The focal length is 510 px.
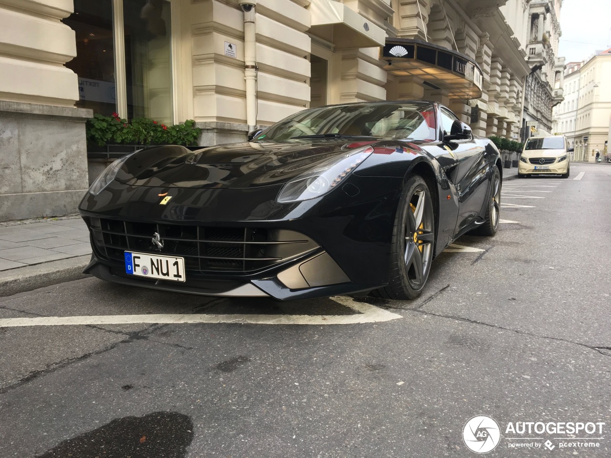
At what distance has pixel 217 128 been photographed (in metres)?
8.47

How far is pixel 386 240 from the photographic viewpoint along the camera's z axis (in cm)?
270

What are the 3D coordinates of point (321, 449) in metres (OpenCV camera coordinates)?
(0.05, 0.69, 1.59)

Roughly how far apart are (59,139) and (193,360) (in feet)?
15.4

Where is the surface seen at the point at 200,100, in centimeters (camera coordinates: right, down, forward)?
(-179, -219, 863)

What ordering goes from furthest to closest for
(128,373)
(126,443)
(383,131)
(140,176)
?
(383,131) → (140,176) → (128,373) → (126,443)

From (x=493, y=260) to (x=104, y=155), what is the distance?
17.1 feet

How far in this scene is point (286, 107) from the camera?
10.2 m

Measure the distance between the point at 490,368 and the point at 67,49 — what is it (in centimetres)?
602

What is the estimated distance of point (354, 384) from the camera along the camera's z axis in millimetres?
2025

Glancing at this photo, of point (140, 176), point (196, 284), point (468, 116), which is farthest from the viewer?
point (468, 116)

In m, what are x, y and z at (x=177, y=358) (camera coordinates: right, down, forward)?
(-0.58, 0.58, 2.27)

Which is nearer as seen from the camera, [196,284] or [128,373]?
[128,373]

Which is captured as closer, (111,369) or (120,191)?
(111,369)

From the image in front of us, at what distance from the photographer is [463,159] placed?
13.3 ft

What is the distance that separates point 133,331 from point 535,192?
1146 cm

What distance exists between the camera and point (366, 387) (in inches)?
79.0

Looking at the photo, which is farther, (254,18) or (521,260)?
(254,18)

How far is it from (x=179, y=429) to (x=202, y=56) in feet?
25.6

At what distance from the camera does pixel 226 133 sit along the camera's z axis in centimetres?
872

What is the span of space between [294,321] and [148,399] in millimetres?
988

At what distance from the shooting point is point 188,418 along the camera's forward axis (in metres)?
1.77

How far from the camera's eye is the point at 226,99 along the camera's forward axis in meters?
8.70
